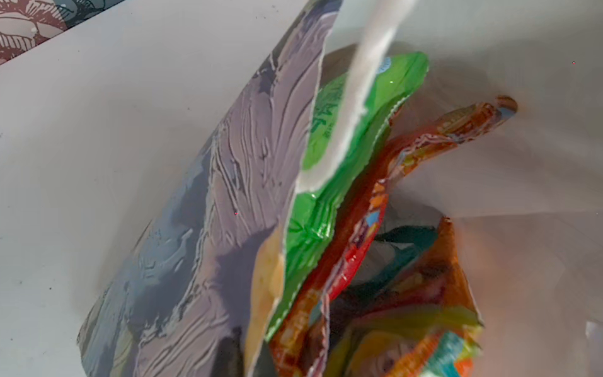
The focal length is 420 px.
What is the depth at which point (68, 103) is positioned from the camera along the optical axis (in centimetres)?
40.7

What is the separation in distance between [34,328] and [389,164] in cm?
31.5

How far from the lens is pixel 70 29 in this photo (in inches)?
17.32

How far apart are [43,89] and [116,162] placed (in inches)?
4.79

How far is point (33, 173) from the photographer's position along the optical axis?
1.236 feet

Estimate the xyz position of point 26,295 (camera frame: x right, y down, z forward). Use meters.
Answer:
(-0.229, 0.083, 0.341)

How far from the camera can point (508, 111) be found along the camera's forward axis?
7.99 inches

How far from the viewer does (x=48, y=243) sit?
357mm

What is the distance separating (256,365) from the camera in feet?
0.288

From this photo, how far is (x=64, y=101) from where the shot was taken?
16.02 inches

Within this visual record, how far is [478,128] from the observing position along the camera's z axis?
0.648 ft

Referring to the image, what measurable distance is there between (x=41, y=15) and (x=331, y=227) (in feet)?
1.470

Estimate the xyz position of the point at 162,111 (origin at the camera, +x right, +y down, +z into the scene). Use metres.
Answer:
(-0.144, -0.074, 0.416)

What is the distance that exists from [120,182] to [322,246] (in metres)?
0.290

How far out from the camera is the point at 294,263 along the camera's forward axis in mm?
151

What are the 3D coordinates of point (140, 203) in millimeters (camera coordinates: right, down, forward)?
(-148, 12, 379)
